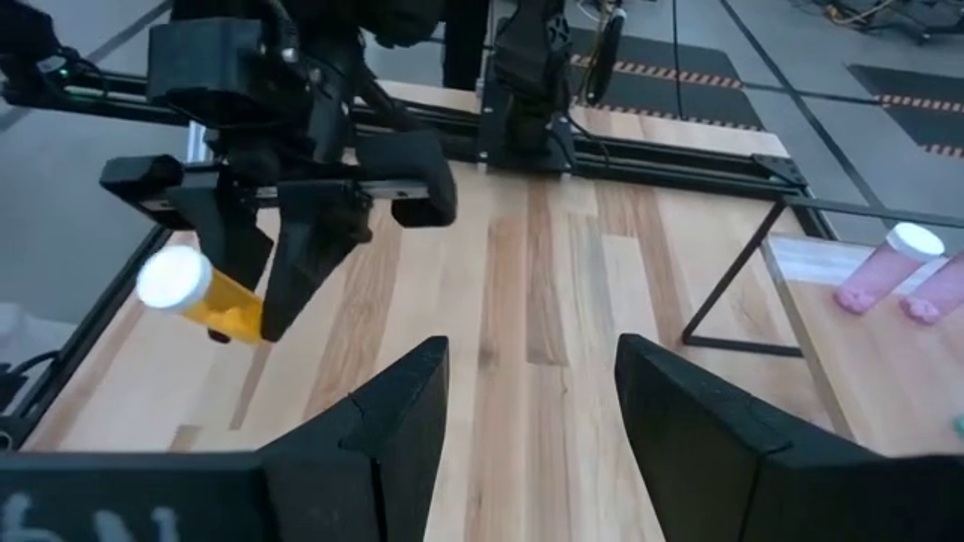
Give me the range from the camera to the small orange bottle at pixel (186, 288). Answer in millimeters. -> 184 mm
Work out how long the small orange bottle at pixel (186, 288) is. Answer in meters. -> 0.053 m
